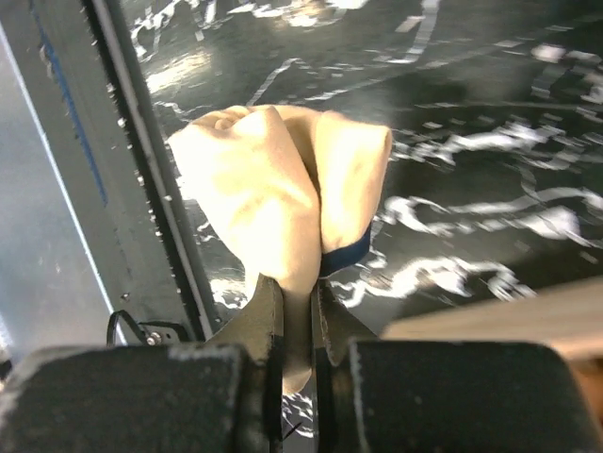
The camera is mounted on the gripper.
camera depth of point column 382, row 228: 22.9 centimeters
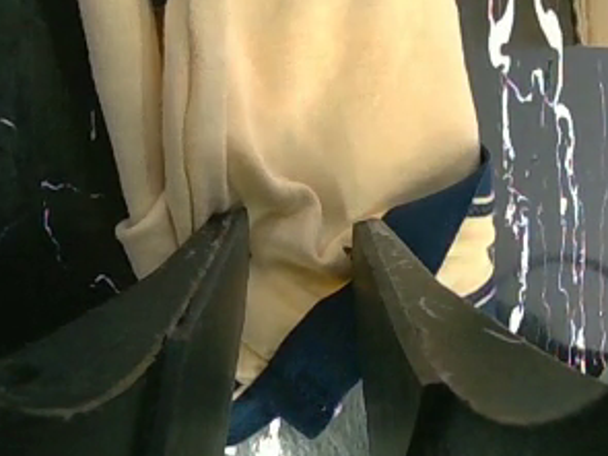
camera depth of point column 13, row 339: 12.2 centimeters
